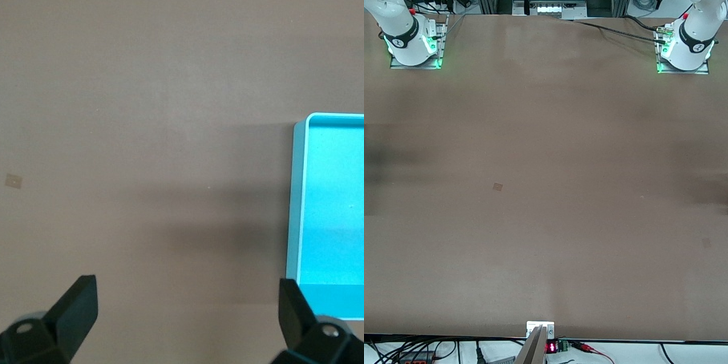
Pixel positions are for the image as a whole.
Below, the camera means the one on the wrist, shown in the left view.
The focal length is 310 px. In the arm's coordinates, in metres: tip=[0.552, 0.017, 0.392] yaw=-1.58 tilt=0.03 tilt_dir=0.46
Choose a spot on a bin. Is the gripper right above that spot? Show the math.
Bin: pixel (297, 212)
Where the gripper would land: (206, 185)
Offset right in the picture ≈ 0.146 m
Offset up in the picture ≈ -0.034 m
Picture right, in the arm's axes = (cos(yaw), sin(yaw)) = (cos(-1.58), sin(-1.58)) = (-0.009, -1.000)
Picture up, in the arm's axes = (-sin(yaw), cos(yaw)) = (1.000, -0.009)
Move = offset right × picture right + offset up × picture up = 0.146 × (-0.009, -1.000) + (-0.034) × (1.000, -0.009) = (-0.035, -0.146) m
Goal = tip + move = (0.552, 0.017) + (-0.035, -0.146) = (0.517, -0.129) m
Length of the move = √((-0.035)² + (-0.146)²) = 0.150 m
Lined up (within 0.02 m)? 0.150 ≥ 0.02, so no
